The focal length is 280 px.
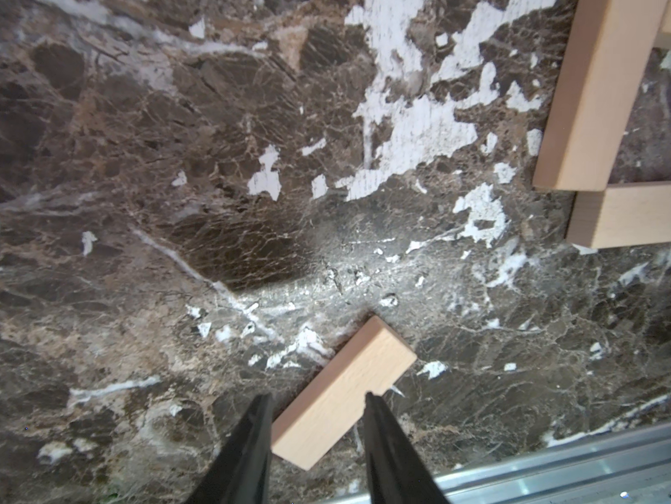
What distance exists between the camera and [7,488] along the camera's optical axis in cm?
13.9

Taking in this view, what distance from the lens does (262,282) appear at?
0.449ft

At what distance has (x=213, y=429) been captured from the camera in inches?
6.14

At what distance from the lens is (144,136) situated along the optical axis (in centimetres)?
10.8

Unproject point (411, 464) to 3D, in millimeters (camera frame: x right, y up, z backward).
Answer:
(17, -46, -66)

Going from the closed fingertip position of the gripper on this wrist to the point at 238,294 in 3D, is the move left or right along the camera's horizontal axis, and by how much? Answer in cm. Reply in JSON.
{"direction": "left", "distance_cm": 4.2}

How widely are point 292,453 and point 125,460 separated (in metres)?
0.093

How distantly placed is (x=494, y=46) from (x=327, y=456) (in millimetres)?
226

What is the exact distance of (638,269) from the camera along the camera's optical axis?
18.7 cm

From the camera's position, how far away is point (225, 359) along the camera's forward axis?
0.475 feet

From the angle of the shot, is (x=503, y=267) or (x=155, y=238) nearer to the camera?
(x=155, y=238)

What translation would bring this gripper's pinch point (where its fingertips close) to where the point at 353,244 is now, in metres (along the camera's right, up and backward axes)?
(0.014, 0.054, -0.046)

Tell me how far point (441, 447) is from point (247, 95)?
0.232m

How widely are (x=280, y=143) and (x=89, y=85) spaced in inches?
2.84

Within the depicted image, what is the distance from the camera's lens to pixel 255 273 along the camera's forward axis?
0.135m

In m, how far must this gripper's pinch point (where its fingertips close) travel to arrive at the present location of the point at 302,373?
0.066

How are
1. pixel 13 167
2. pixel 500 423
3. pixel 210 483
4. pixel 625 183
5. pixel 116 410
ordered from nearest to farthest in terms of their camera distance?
1. pixel 210 483
2. pixel 13 167
3. pixel 116 410
4. pixel 625 183
5. pixel 500 423

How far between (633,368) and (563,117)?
7.59 inches

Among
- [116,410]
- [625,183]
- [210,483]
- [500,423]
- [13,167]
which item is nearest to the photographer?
[210,483]

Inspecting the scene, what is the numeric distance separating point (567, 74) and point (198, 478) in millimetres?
275

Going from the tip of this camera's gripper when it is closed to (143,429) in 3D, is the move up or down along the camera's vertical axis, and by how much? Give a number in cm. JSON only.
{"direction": "down", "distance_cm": 3.9}

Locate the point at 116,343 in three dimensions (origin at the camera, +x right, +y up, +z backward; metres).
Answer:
(-0.106, -0.041, -0.130)

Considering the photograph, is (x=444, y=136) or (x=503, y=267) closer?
(x=444, y=136)

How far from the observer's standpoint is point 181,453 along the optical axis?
6.16 inches

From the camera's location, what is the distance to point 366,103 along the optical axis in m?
0.123

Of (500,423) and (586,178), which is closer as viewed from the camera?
(586,178)

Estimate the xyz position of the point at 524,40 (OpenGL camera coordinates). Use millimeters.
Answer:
(83, 88, -130)
